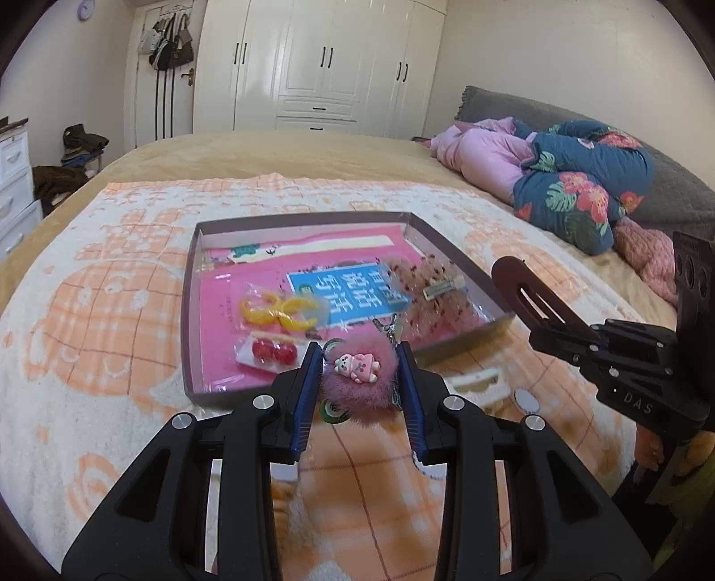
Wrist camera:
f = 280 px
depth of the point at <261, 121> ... 210.8 centimeters
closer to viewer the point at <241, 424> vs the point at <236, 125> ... the point at <241, 424>
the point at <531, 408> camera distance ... 18.9 centimeters
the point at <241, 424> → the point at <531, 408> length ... 23.4 centimeters
